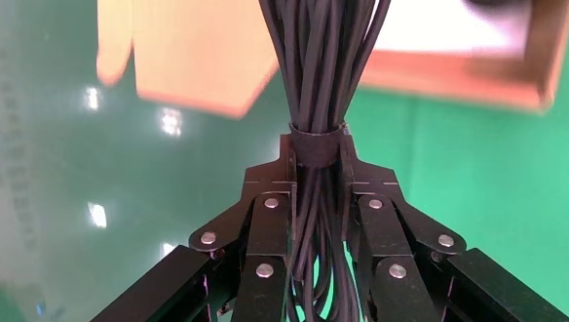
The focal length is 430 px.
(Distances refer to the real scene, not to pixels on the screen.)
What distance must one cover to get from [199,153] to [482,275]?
0.370 meters

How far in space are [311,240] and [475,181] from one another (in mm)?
166

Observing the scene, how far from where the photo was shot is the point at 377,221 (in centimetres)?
11.4

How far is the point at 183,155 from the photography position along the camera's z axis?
457 millimetres

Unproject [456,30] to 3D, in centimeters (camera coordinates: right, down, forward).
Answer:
(10.7, -8.1, 25.8)

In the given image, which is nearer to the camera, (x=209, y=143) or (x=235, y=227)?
(x=235, y=227)

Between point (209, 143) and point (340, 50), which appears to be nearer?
point (340, 50)

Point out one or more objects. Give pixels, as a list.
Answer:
- thin black data cable [326, 60]

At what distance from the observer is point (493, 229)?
0.276 metres

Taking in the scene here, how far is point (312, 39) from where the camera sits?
129 millimetres

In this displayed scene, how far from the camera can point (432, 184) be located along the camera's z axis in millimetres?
293

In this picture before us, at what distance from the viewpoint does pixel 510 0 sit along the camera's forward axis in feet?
0.774

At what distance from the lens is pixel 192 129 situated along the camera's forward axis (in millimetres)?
439

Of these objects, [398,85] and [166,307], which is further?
[398,85]

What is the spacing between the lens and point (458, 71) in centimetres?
26.2

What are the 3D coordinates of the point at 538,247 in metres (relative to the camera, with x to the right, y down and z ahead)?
(0.158, 0.054, 0.262)

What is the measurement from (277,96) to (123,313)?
11.34 inches

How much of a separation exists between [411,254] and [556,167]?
19.6 centimetres
